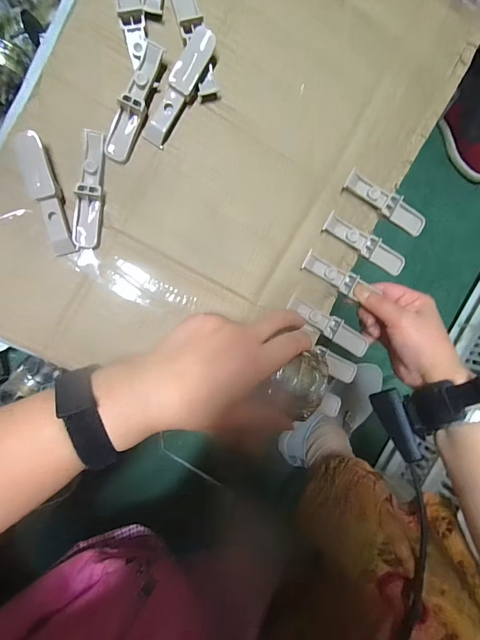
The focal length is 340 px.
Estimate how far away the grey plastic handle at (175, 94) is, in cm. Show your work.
Edge pixels: (210, 29), (152, 144)
Actual size ≈ 11.2 cm
Size in pixels = sqrt((210 - 152)^2 + (144 - 29)^2) = 129 px
Distance from the camera = focal length * actual size / size in pixels = 340 * 11.2 / 129 = 29.5 cm
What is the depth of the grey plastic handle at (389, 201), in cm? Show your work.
Edge pixels: (348, 175), (423, 228)
Actual size ≈ 9.0 cm
Size in pixels = sqrt((423 - 348)^2 + (228 - 175)^2) = 92 px
Distance from the camera = focal length * actual size / size in pixels = 340 * 9.0 / 92 = 33.3 cm
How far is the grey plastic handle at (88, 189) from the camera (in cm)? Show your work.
Edge pixels: (93, 131), (86, 249)
Actual size ≈ 10.5 cm
Size in pixels = sqrt((93 - 86)^2 + (249 - 131)^2) = 118 px
Distance from the camera = focal length * actual size / size in pixels = 340 * 10.5 / 118 = 30.3 cm
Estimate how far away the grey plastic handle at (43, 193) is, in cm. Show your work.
Edge pixels: (23, 131), (67, 255)
Actual size ≈ 11.3 cm
Size in pixels = sqrt((67 - 23)^2 + (255 - 131)^2) = 132 px
Distance from the camera = focal length * actual size / size in pixels = 340 * 11.3 / 132 = 29.1 cm
